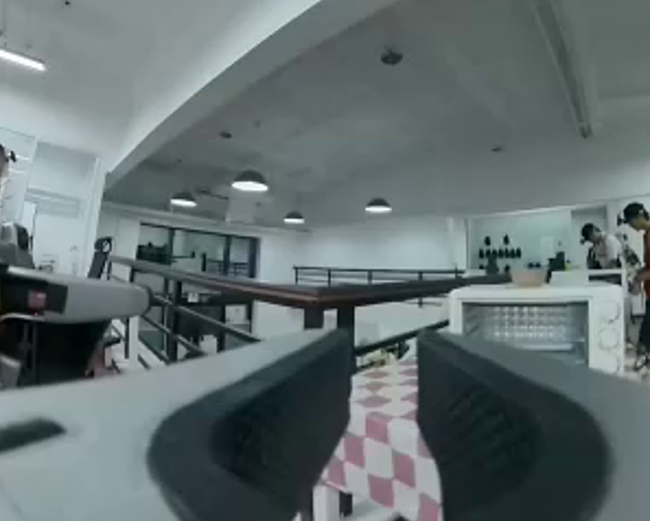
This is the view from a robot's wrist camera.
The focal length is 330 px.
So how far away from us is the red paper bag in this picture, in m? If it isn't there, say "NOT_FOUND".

NOT_FOUND

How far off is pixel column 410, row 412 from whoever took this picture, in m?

Roughly 0.76 meters.

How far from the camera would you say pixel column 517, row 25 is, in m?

Roughly 2.41 meters from the viewpoint.

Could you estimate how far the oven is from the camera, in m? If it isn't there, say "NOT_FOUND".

Maybe 0.93 meters.

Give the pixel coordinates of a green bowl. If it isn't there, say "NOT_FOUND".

NOT_FOUND

